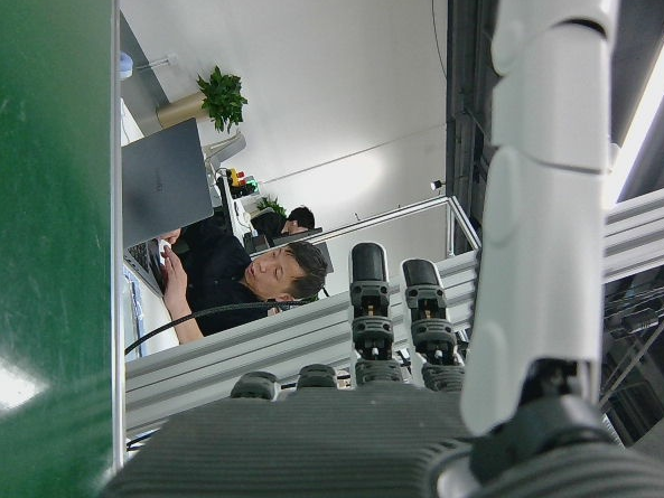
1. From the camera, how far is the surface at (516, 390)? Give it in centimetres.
Roughly 6.6 cm
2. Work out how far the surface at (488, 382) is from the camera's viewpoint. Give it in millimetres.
Roughly 69 mm
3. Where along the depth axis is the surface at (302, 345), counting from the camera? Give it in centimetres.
Roughly 46.1 cm
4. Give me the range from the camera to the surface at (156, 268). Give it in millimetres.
Roughly 1292 mm
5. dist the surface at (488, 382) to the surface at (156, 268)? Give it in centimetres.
Roughly 130.7 cm
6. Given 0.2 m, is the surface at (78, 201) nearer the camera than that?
No
